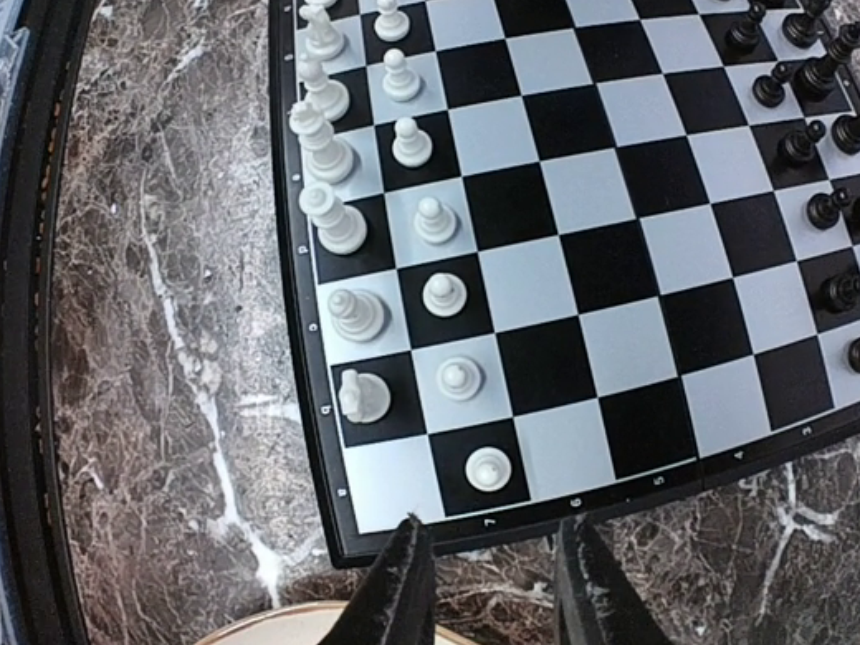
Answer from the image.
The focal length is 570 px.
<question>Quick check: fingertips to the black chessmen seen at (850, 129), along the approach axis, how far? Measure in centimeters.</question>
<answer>Approximately 15.8cm.</answer>
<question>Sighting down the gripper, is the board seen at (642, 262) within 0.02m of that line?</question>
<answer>No.</answer>
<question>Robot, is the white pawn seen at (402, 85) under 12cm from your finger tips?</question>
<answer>No.</answer>
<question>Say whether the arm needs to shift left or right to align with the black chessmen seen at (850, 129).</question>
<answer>Right.</answer>
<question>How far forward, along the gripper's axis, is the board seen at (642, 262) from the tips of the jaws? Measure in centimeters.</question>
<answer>Approximately 13.0cm.</answer>
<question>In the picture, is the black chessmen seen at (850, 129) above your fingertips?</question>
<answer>Yes.</answer>
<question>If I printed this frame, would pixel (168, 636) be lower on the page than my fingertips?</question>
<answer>Yes.</answer>
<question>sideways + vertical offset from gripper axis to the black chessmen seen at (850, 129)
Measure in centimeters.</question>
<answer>Right by 16.0cm; up by 4.5cm.</answer>
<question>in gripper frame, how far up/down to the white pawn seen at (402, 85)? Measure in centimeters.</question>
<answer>Up by 5.4cm.</answer>
